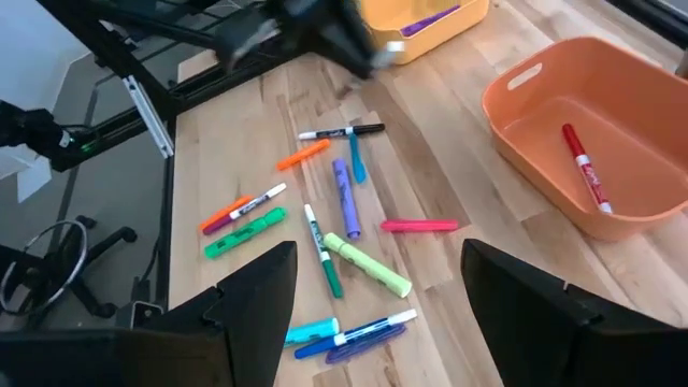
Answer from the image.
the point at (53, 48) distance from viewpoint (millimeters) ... 3216
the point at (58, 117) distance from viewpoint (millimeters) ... 2982
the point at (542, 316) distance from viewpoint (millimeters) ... 68
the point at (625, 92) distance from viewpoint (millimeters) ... 364
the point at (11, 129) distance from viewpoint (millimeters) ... 612
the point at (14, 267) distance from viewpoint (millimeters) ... 1714
